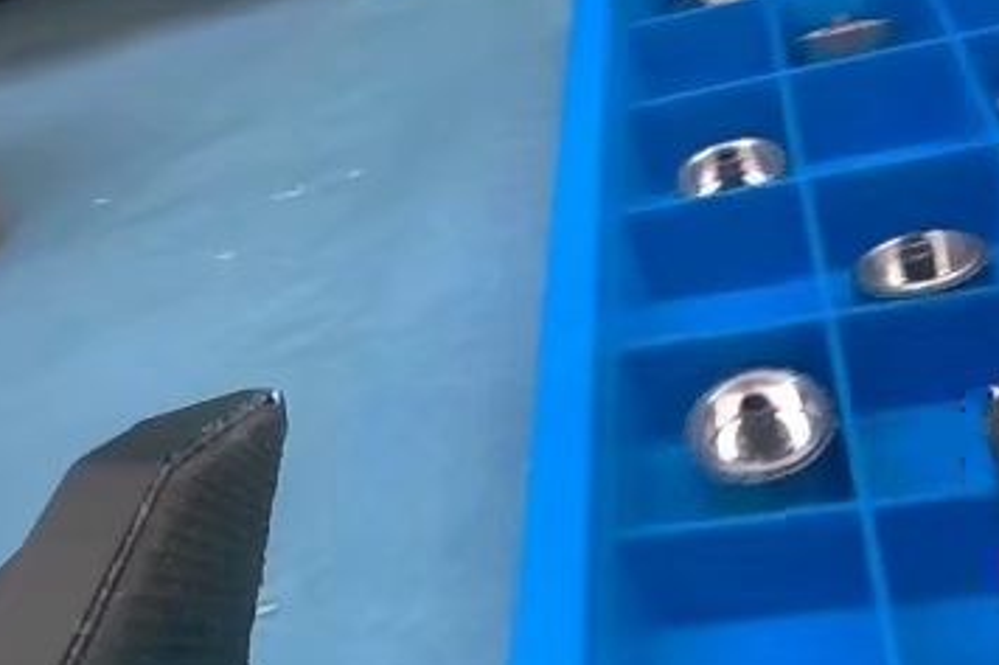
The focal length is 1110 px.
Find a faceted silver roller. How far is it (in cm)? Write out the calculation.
Position in the image: (761, 422)
Edge pixels: (688, 425), (834, 425)
Span in pixels = 834 - 688 = 146 px
Physical span ~ 3.2 cm
Depth = focal length * physical span / span in pixels = 1110 * 3.2 / 146 = 24.3 cm
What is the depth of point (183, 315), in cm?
41.6
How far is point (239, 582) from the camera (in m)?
0.09
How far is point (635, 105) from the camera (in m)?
0.34
